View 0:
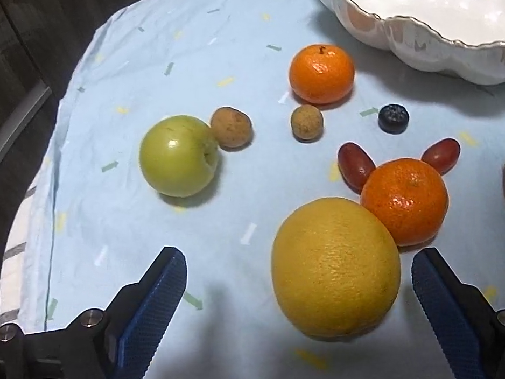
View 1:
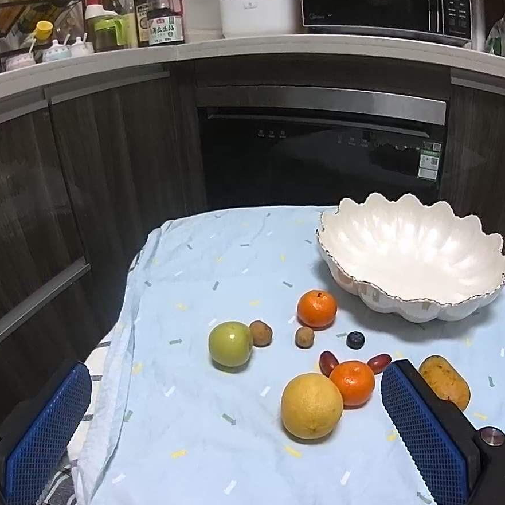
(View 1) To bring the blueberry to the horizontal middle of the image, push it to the left.
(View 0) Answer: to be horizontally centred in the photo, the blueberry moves left.
